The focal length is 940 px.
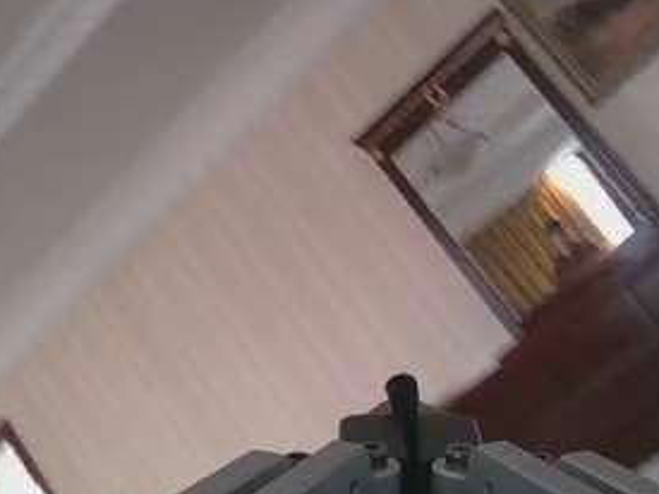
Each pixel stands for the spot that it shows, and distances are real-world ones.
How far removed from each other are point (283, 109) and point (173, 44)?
24.35 inches

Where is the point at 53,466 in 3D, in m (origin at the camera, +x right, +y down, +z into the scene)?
(-1.323, 1.056, 4.608)

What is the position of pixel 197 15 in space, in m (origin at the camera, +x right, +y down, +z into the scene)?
(-0.470, -0.835, 3.377)

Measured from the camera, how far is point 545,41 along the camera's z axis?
3.388m

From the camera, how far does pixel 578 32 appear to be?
3332mm

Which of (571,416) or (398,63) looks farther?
(398,63)

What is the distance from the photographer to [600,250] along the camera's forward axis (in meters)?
3.347

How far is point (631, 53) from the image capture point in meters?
3.258

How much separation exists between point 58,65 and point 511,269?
5.747 ft

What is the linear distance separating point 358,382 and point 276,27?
1471mm

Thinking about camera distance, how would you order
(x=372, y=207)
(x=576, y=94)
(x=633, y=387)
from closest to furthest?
1. (x=633, y=387)
2. (x=576, y=94)
3. (x=372, y=207)

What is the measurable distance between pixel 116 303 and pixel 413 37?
1838 millimetres

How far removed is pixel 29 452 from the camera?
4672 mm

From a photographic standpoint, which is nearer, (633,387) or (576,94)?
(633,387)

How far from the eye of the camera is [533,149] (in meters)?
3.414

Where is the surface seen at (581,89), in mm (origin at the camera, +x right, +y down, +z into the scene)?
(910, -568, 3347)

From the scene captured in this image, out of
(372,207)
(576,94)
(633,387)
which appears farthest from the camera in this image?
(372,207)

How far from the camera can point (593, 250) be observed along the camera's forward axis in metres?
3.360

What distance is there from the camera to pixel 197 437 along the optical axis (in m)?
4.224

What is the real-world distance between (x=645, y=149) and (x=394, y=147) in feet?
3.076

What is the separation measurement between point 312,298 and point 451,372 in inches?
25.91

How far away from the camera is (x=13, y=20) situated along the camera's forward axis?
292.5 cm
